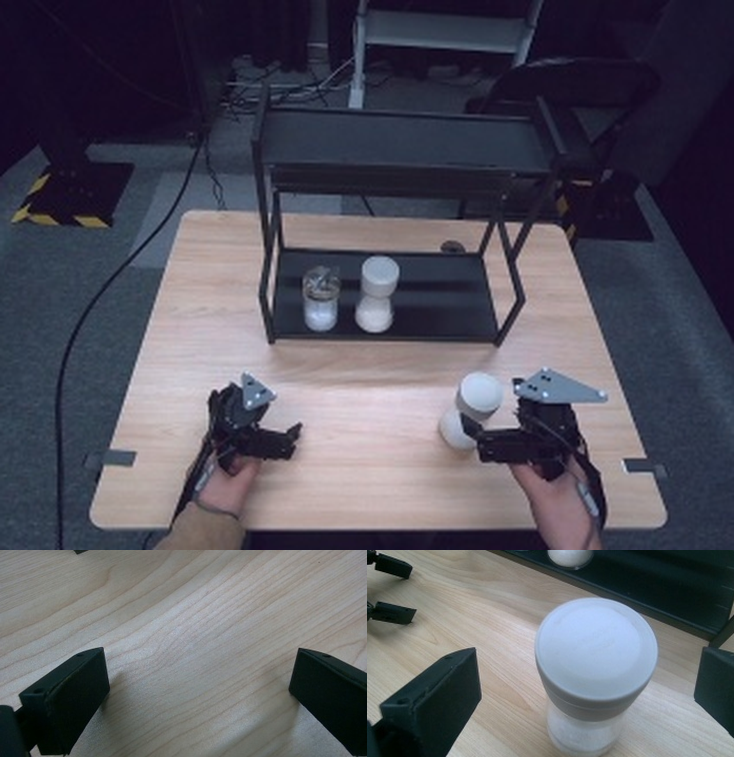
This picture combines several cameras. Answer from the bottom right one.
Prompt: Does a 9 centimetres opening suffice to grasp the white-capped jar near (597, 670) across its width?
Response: yes

